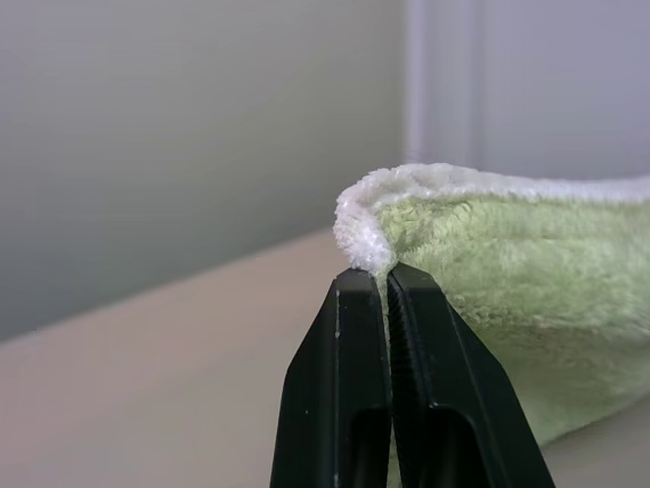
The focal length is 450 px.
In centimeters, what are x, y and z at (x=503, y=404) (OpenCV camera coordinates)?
(2.5, 2.2, 6.2)

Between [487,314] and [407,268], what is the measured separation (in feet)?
0.097

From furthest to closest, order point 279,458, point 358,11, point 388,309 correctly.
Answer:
1. point 358,11
2. point 388,309
3. point 279,458

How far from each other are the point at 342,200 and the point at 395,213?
12 mm

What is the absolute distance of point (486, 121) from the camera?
87.8 cm

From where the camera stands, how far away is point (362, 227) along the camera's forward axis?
96mm

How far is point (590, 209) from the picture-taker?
0.120 m

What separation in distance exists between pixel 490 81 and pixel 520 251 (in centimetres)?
84.5

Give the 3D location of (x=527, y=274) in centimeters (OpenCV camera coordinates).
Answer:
(5.0, 0.8, 11.0)

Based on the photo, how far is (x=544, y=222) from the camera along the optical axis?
11.4 cm

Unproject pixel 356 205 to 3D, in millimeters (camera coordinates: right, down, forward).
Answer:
(7, -8, 100)

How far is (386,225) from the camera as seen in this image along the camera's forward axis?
0.099m

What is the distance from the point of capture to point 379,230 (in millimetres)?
97

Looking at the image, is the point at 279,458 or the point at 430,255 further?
the point at 430,255

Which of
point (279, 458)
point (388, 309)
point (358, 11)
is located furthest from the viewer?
point (358, 11)

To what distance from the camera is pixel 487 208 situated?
10.8 cm

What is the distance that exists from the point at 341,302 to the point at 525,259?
58 millimetres

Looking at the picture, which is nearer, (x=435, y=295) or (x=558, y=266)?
(x=435, y=295)

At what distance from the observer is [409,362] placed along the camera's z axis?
2.66 inches

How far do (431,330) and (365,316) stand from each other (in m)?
0.011

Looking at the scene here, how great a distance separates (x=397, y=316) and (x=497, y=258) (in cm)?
4.3

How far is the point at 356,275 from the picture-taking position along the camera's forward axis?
0.293 ft

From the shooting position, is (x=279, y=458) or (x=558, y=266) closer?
(x=279, y=458)
